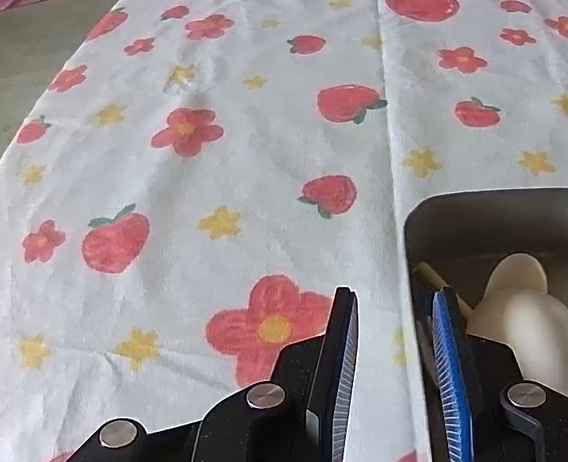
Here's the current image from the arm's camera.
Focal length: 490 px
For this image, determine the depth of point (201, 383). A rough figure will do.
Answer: 9 inches
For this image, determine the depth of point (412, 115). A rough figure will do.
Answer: 14 inches
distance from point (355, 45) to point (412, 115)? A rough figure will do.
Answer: 5 inches
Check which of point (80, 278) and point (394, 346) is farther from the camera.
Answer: point (80, 278)
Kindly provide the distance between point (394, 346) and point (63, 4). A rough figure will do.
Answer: 25 inches
